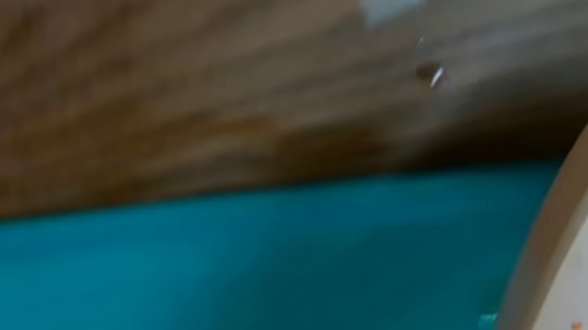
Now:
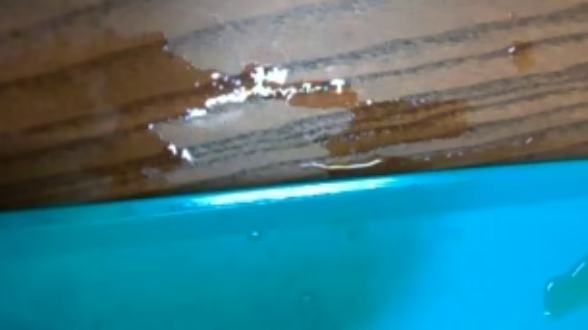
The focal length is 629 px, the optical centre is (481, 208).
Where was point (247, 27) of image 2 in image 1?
[186, 82]
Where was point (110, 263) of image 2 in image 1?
[99, 265]
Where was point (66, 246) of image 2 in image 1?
[66, 251]
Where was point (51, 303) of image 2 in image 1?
[62, 294]
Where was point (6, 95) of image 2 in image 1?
[31, 147]
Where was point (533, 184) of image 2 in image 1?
[445, 193]
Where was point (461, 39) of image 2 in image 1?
[368, 69]
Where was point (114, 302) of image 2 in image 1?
[104, 294]
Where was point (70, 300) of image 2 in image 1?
[75, 291]
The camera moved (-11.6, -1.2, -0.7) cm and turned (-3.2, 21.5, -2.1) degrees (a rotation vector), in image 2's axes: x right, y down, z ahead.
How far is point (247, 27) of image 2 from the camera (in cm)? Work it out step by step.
Match in image 1: (186, 82)
Lens distortion: small
Corrected for the turn = (186, 82) rotated by (3.2, -21.5, 2.1) degrees = (-186, -22)
Shift in x = -186 - 247 = -433 px
Pixels from centre = -186 - 481 = -667 px
Depth = (focal length · move right - pixels from centre · move ahead) / shift = (629 · (-11.6) - (-667) · (-0.7)) / (-433) = (-7296.4 - 466.9) / (-433) = -7763.3 / (-433) = 17.9 cm
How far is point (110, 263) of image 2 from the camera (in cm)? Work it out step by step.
Match in image 1: (99, 265)
Lens distortion: small
Corrected for the turn = (99, 265) rotated by (3.2, -21.5, 2.1) degrees = (-346, 220)
Shift in x = -346 - 110 = -456 px
Pixels from centre = -346 - 481 = -827 px
Depth = (focal length · move right - pixels from centre · move ahead) / shift = (629 · (-11.6) - (-827) · (-0.7)) / (-456) = (-7296.4 - 578.9) / (-456) = -7875.3 / (-456) = 17.3 cm
